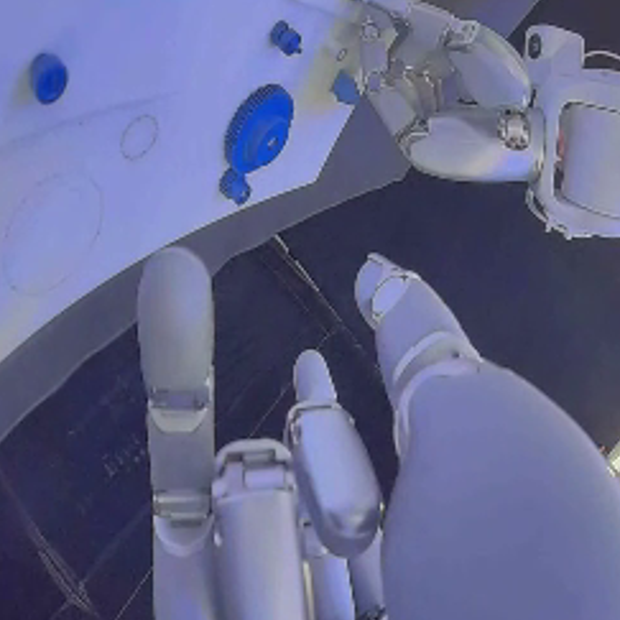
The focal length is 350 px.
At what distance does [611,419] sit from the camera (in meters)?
0.832

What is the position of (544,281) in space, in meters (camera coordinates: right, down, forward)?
(0.673, -0.099, 0.856)

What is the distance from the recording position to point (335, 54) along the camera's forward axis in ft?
0.862

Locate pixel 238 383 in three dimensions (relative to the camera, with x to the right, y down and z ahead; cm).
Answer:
(-17.7, 13.7, 84.0)

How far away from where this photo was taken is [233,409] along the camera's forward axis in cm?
80.4

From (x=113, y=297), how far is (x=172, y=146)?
0.107 metres

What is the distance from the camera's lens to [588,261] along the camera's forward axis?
803mm

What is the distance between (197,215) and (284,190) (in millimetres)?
128

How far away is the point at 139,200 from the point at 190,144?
0.145ft

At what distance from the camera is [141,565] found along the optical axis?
59.4 cm

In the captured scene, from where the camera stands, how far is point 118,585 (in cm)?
55.4

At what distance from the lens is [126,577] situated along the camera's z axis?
0.569 m

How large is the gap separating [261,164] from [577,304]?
3.282 feet

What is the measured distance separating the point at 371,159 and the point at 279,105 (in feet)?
1.061

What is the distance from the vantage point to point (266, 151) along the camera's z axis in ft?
0.898

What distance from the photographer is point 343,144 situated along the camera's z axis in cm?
43.0

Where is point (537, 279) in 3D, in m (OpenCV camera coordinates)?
(0.648, -0.102, 0.862)

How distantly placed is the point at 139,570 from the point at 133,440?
21.5cm
